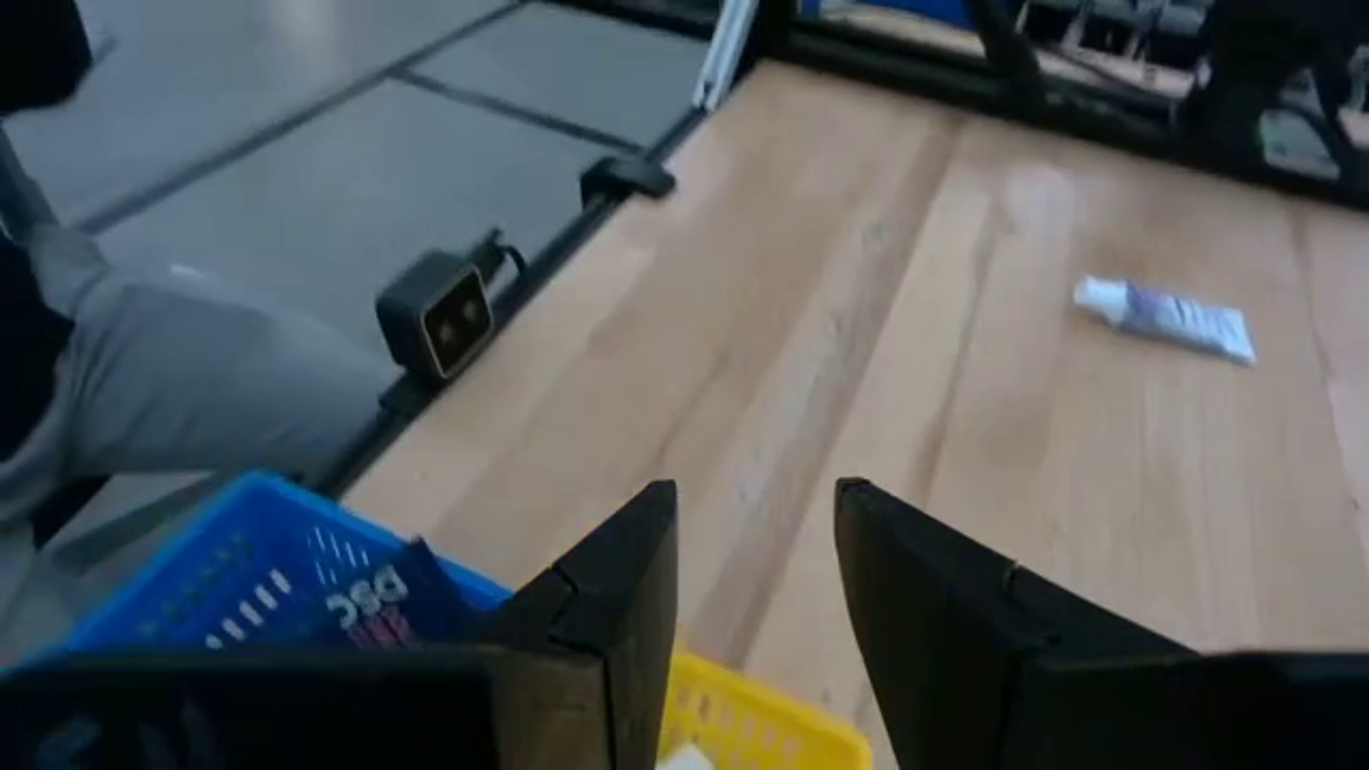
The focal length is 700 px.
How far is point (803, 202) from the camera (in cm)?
47.0
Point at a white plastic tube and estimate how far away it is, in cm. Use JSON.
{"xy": [1143, 311], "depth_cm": 39.4}
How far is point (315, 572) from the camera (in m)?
0.257
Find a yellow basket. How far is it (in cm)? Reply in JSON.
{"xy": [758, 730], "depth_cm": 20.7}
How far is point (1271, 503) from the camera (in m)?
0.326
